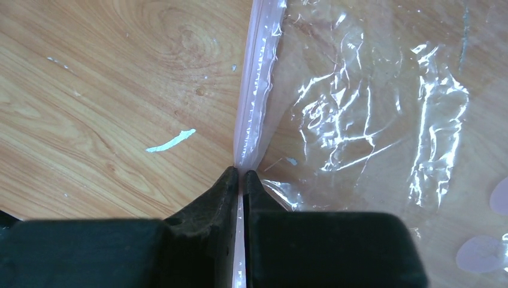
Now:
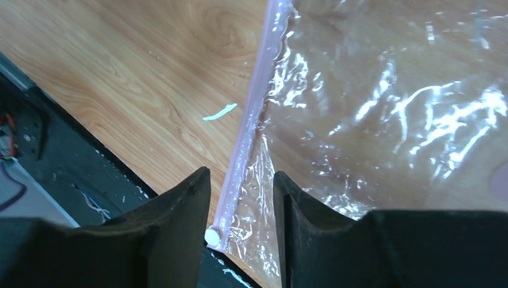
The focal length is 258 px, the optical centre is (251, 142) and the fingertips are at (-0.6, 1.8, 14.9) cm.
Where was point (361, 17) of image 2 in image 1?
[346, 27]
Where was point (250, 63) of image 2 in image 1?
[212, 77]
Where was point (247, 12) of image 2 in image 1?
[205, 10]
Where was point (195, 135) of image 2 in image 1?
[136, 171]
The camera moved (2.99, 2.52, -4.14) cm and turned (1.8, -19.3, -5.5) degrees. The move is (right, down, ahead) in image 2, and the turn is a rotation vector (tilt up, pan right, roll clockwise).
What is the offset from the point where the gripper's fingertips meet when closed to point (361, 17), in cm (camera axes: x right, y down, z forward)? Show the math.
Match in image 1: (346, 27)
Lens distortion: small
With the camera's turn undone = (346, 27) rotated by (-1.8, 19.3, 5.5) degrees = (475, 29)
Parallax in x = 475 - 361 = 114 px
Pixels from centre = 475 - 251 = 224 px
Depth = (focal length * move right - pixels from centre * move ahead) / parallax = (258 * 2.99 - 224 * (-4.14)) / 114 = (771.42 - (-927.36)) / 114 = 1698.78 / 114 = 14.9 cm
Right of the camera = (x - centre x) * depth / focal length = (361 - 251) * 14.9 / 258 = 6.4 cm
Down from the camera = (y - centre y) * depth / focal length = (17 - 142) * 14.9 / 258 = -7.2 cm
Offset = (right, down, depth) - fingertips = (6.4, -7.2, 14.9) - (-0.6, 1.8, 14.9) = (7.0, -9.0, 0.0) cm
Between the fingers? no
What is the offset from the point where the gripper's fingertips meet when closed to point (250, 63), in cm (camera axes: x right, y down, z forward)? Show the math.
Match in image 1: (212, 77)
Lens distortion: small
With the camera's turn undone = (212, 77) rotated by (-1.8, 19.3, 5.5) degrees = (306, 86)
Parallax in x = 306 - 250 = 56 px
Pixels from centre = 306 - 251 = 55 px
Depth = (focal length * move right - pixels from centre * move ahead) / parallax = (258 * 2.99 - 55 * (-4.14)) / 56 = (771.42 - (-227.7)) / 56 = 999.12 / 56 = 17.8 cm
Right of the camera = (x - centre x) * depth / focal length = (250 - 251) * 17.8 / 258 = -0.1 cm
Down from the camera = (y - centre y) * depth / focal length = (63 - 142) * 17.8 / 258 = -5.5 cm
Offset = (right, down, depth) - fingertips = (-0.1, -5.5, 17.8) - (-0.6, 1.8, 14.9) = (0.5, -7.3, 2.9) cm
Between the fingers? no
